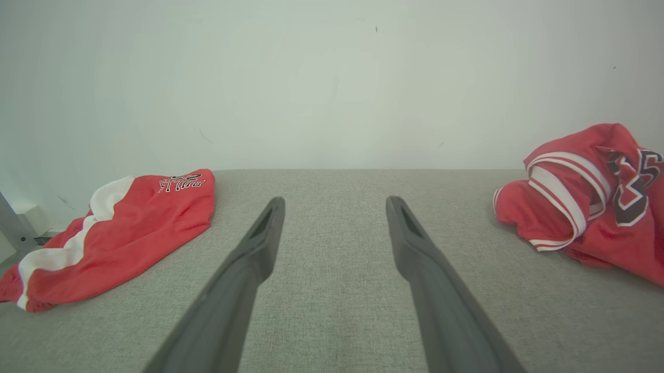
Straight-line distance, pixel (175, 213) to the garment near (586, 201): 19 inches.
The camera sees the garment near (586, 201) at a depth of 10 inches.
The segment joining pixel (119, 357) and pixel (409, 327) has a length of 9 inches.
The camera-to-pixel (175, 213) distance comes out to 13 inches.
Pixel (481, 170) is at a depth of 19 inches.
